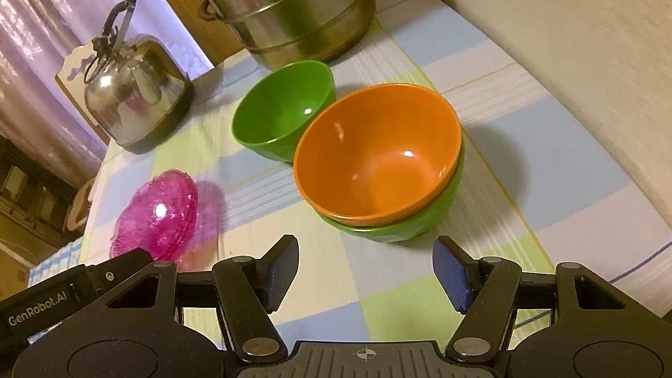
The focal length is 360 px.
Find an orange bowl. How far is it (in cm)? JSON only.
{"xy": [378, 154], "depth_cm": 38.7}
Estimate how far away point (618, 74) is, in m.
0.258
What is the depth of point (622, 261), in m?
0.249
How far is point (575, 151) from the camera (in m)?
0.336
